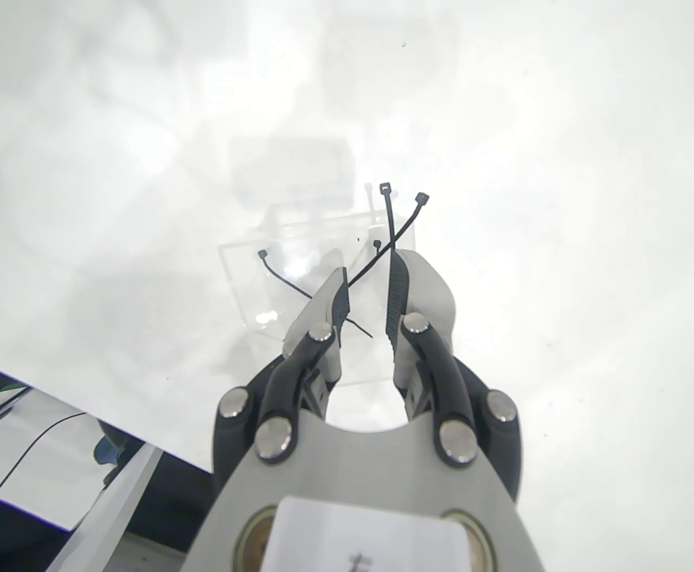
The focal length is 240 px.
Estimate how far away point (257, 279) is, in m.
0.158
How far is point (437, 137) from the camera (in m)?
0.141
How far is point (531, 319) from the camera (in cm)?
18.7
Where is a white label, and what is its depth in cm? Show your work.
Location: (314, 535)
Endpoints: (270, 534), (466, 534)
Apparent size = 466 - 270 = 196 px
Real size ≈ 3.5 cm
Distance = focal length · real size / apparent size = 240 · 3.5 / 196 = 4.3 cm
